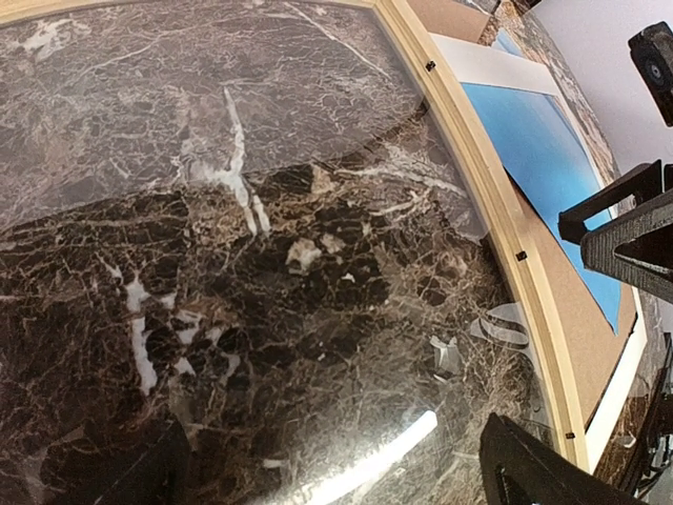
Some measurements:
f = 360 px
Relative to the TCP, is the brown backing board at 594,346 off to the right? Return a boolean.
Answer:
true
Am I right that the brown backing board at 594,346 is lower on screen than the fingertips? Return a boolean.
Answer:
false
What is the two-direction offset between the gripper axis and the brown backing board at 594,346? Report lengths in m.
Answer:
0.234 m to the right and 0.091 m down
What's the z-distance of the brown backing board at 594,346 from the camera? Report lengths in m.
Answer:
0.253 m
